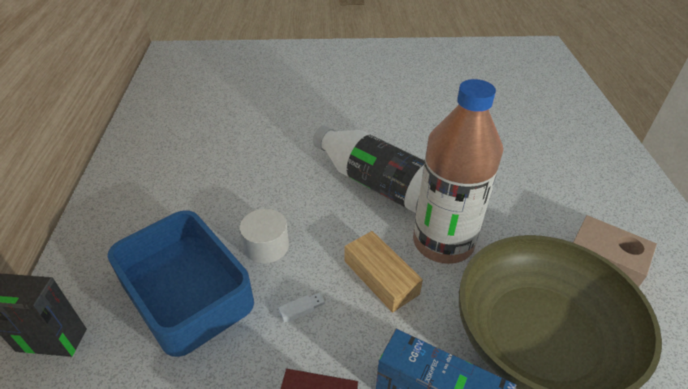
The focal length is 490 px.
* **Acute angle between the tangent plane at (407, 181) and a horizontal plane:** 46°
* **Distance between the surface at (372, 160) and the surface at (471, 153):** 15.8 cm
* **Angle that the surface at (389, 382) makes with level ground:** 90°
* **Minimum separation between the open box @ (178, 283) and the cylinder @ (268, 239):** 2.3 cm
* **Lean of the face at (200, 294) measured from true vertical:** 90°
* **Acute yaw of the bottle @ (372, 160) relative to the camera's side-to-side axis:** 39°
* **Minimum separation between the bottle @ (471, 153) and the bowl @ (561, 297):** 2.0 cm
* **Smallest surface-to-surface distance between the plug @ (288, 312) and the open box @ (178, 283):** 2.6 cm
